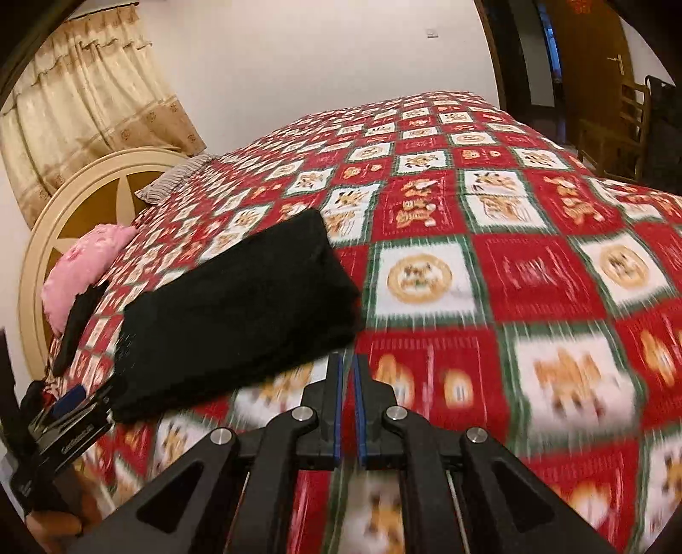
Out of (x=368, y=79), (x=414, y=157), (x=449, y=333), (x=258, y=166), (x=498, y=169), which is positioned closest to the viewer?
(x=449, y=333)

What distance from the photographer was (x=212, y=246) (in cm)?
38.7

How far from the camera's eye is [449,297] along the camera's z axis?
0.586 ft

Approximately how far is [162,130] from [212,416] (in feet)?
7.05

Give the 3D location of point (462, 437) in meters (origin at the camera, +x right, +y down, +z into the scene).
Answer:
(0.036, 0.044, 0.065)

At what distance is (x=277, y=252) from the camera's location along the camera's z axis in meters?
0.21

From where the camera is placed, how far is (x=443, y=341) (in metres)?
0.16

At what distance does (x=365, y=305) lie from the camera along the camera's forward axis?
20.1 cm

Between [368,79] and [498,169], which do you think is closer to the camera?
[498,169]

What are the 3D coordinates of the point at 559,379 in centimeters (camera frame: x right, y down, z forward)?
(12.6, 5.0, 10.9)

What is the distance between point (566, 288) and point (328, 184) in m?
0.36

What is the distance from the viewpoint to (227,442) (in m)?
0.06

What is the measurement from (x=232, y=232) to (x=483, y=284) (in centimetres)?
37.0

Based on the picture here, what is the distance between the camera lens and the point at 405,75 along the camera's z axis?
57.25 inches

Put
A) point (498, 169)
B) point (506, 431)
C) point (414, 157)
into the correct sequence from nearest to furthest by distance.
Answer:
1. point (506, 431)
2. point (498, 169)
3. point (414, 157)

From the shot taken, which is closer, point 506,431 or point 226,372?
point 506,431

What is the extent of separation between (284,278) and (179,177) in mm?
1593

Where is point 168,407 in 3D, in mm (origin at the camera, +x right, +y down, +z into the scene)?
(-162, 105, 186)

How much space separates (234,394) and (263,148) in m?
1.04

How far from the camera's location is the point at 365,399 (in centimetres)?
8.7

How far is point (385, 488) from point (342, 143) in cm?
63.2

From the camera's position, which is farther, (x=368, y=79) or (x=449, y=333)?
(x=368, y=79)

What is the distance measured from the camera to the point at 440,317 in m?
0.17
